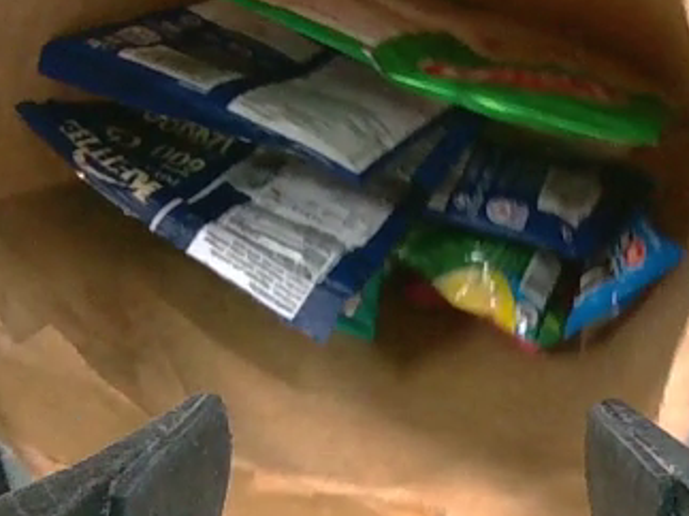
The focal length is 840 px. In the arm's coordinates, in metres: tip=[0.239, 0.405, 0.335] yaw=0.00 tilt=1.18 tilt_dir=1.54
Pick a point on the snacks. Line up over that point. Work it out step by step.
Snacks: pixel (338, 169)
Going straight down, the gripper lands at: (403, 481)
Gap right in the picture ~ -0.026 m
Gap up in the picture ~ 0.118 m
Picture right, in the arm's axes = (cos(yaw), sin(yaw)) = (cos(0.00), sin(0.00)) = (1.000, 0.000)
Picture up, in the arm's axes = (-sin(yaw), cos(yaw)) = (0.000, 1.000)
Move = gap right * picture right + gap up * picture up = -0.026 * (1.000, 0.000) + 0.118 * (0.000, 1.000) = (-0.026, 0.118) m
Target = tip + move = (0.239, 0.405) + (-0.026, 0.118) = (0.213, 0.523) m
Length of the move = sqrt((-0.026)**2 + 0.118**2) = 0.121 m
Already lined up (within 0.02 m)? 0.121 >= 0.02, so no
